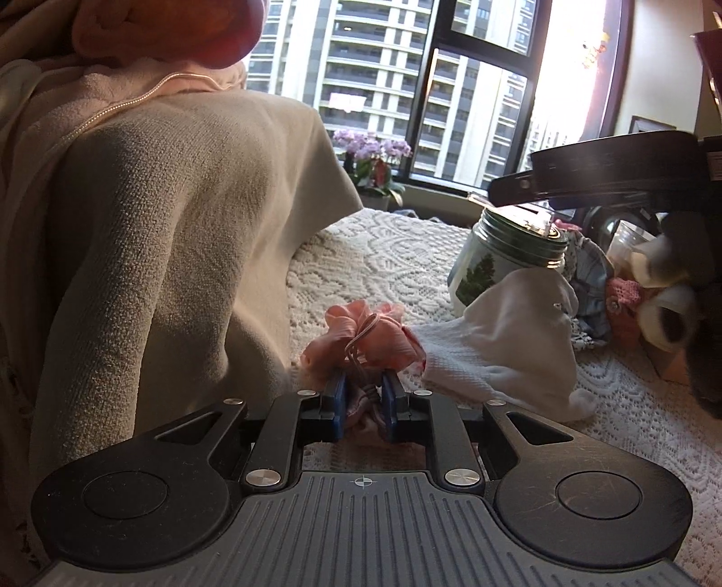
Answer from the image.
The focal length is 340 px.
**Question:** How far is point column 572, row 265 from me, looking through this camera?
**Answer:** 27.4 centimetres

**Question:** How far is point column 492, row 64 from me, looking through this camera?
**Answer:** 163.1 centimetres

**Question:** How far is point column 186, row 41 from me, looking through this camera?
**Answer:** 8.9 centimetres

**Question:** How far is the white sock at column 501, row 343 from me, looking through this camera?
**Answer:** 19.0 centimetres

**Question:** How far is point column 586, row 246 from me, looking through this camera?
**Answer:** 26.0 centimetres

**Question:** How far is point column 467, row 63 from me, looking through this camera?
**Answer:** 167.6 centimetres

